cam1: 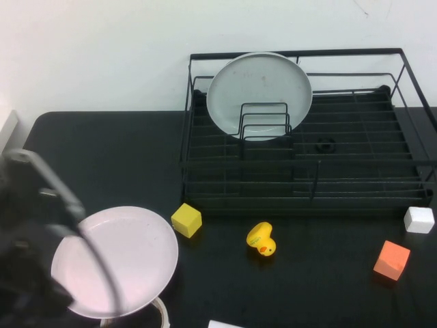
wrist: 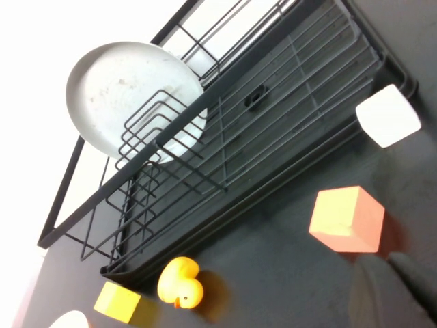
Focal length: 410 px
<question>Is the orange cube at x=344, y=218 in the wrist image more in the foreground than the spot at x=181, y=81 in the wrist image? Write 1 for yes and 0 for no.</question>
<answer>1</answer>
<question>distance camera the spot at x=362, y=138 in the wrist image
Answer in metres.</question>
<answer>About 0.395 m</answer>
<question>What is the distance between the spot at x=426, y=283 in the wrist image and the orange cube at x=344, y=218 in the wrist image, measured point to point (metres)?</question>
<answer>About 0.222 m</answer>
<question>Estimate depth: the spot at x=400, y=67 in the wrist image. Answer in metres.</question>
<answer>About 0.389 m</answer>
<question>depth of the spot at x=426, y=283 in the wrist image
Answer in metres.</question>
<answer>About 0.097 m</answer>
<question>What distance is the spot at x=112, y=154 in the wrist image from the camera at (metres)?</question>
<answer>About 0.599 m</answer>
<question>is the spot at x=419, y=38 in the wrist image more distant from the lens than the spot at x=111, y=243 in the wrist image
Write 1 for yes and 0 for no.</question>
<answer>0</answer>
